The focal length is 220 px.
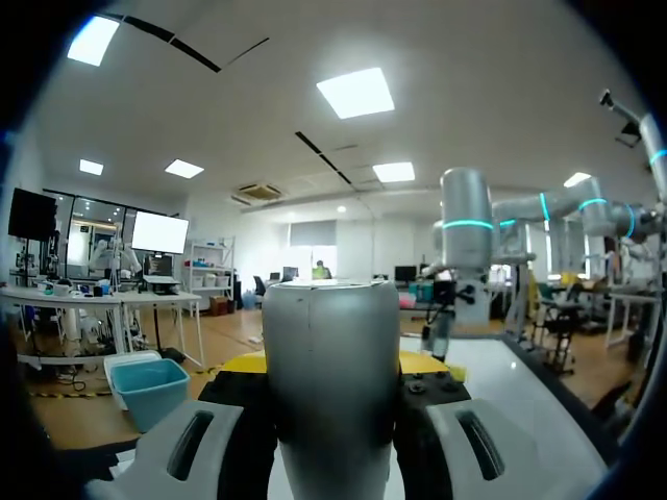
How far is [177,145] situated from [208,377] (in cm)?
291.3

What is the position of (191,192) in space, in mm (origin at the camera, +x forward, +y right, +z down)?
(3812, -3148, -1401)

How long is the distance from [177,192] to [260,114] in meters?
3.17

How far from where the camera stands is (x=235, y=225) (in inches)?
194.38

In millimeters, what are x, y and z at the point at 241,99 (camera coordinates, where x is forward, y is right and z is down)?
(1625, -970, -1579)

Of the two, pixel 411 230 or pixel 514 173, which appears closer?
pixel 514 173

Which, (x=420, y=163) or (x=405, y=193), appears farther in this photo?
(x=405, y=193)

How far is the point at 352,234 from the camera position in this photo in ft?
16.93

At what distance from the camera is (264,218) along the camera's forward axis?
562.4 centimetres

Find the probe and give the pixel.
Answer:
(334, 385)

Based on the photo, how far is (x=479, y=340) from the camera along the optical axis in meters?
0.67

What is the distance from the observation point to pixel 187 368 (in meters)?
1.57

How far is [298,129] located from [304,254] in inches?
140.18

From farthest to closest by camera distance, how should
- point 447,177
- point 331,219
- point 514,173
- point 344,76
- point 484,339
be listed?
1. point 331,219
2. point 514,173
3. point 344,76
4. point 484,339
5. point 447,177

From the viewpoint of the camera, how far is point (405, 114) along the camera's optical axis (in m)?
1.91

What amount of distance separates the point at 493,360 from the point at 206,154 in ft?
11.94

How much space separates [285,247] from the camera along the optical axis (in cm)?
573.8

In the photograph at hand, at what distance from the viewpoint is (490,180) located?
3040mm
